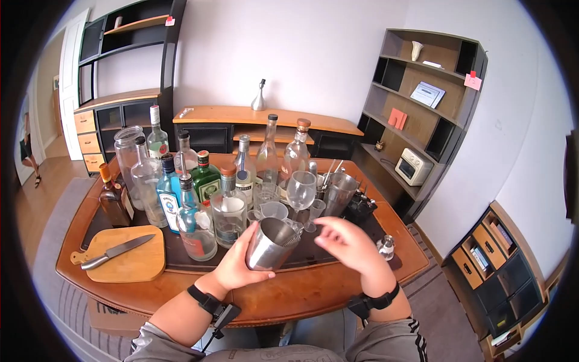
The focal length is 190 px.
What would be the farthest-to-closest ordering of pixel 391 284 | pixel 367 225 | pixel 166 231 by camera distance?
pixel 367 225 → pixel 166 231 → pixel 391 284

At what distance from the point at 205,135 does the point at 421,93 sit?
2.107 metres

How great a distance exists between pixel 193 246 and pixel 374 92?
87.11 inches

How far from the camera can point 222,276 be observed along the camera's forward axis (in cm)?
29.7

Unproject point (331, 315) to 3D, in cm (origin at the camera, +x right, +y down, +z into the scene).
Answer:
(11.3, 45.1, 47.0)

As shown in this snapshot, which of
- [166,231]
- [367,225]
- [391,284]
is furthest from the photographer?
[367,225]

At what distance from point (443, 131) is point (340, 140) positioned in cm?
110.6

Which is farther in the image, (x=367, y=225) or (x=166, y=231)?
(x=367, y=225)

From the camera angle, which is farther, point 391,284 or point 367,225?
point 367,225

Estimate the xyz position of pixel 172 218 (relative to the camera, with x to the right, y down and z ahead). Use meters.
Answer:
(-0.324, 0.110, 0.395)

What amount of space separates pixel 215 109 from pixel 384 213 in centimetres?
150.1

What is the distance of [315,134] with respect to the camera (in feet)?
5.603

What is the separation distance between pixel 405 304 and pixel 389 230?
38.0 centimetres

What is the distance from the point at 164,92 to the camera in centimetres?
117.1

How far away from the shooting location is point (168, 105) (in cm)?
131.8

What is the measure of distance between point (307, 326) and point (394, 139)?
6.878 feet

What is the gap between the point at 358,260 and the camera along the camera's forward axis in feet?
0.935

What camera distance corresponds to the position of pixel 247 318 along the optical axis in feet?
1.008

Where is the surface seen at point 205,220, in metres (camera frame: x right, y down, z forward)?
(-0.220, 0.107, 0.398)

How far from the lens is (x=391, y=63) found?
156.0cm

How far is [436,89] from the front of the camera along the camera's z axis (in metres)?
1.267

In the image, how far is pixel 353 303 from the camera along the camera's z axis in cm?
29.1
